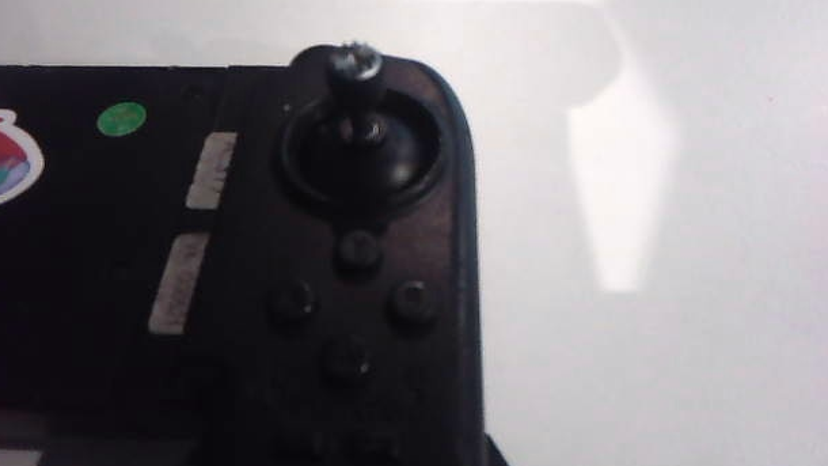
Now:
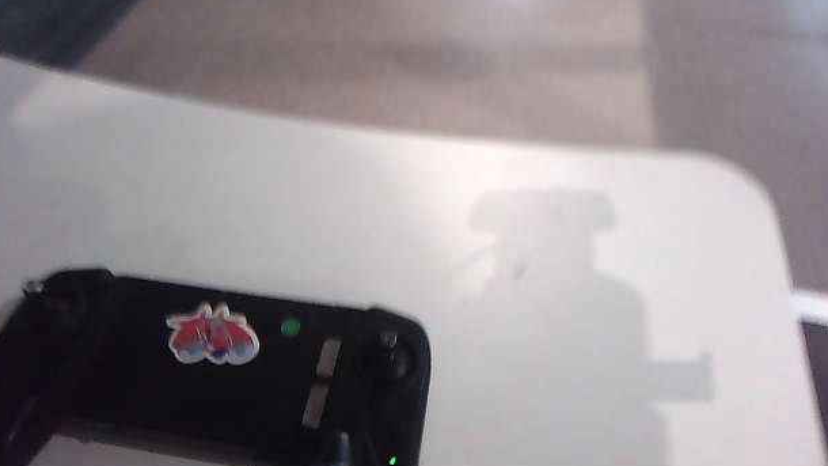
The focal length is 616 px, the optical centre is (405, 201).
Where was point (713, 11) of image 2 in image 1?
out of view
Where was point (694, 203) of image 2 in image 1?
out of view
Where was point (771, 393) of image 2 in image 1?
out of view
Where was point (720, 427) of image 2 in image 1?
out of view
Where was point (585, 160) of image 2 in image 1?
out of view
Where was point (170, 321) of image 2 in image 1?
out of view
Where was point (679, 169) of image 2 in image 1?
out of view
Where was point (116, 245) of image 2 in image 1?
out of view
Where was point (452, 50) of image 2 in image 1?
out of view
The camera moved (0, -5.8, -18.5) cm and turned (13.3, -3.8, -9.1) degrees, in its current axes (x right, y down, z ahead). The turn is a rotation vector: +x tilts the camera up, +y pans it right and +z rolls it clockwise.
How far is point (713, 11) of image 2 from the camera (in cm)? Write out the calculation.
Same point in image 1: out of view, so can't triangulate
Estimated depth ≈ 190.7 cm
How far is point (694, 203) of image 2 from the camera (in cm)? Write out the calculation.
Same point in image 1: out of view, so can't triangulate
Estimated depth ≈ 41.4 cm
